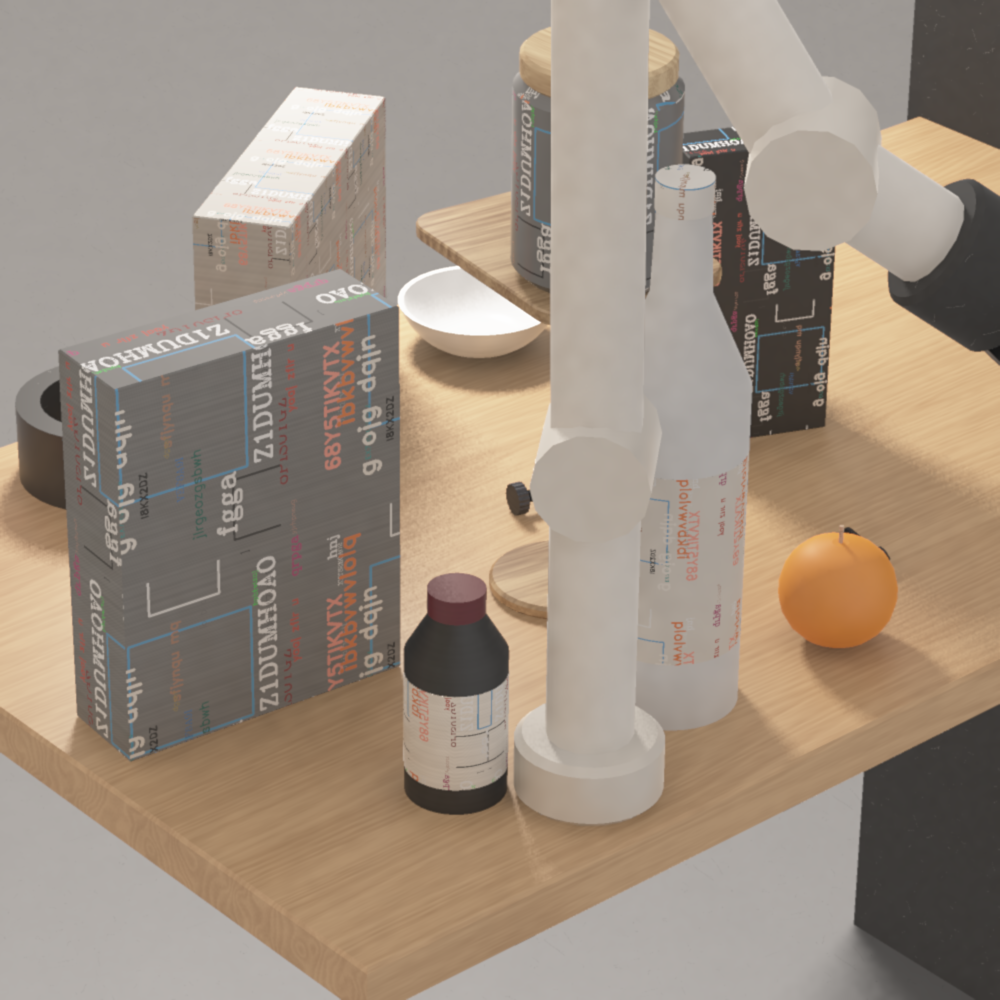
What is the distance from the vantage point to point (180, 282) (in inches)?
162.45

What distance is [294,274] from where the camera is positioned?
2.16 meters

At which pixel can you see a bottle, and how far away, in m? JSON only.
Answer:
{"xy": [456, 701], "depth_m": 1.888}

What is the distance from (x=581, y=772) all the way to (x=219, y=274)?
42.4 cm

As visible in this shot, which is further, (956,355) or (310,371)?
(956,355)

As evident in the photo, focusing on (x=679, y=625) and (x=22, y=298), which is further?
(x=22, y=298)

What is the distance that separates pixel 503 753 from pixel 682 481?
165 millimetres

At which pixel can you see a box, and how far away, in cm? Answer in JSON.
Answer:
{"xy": [232, 509], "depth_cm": 193.2}

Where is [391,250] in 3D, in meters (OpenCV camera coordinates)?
(-0.121, -0.277, 4.204)

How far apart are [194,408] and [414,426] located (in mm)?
415

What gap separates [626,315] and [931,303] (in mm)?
156

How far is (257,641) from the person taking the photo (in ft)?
6.49

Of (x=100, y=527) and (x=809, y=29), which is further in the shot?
(x=809, y=29)

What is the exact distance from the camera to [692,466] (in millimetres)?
1918

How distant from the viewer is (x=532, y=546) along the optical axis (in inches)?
84.60

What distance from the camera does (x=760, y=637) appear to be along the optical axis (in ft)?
6.82

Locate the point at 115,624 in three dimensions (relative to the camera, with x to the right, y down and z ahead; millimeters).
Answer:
(-196, 63, 1929)

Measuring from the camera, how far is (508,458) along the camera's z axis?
2.26 metres

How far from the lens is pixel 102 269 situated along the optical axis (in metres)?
4.15
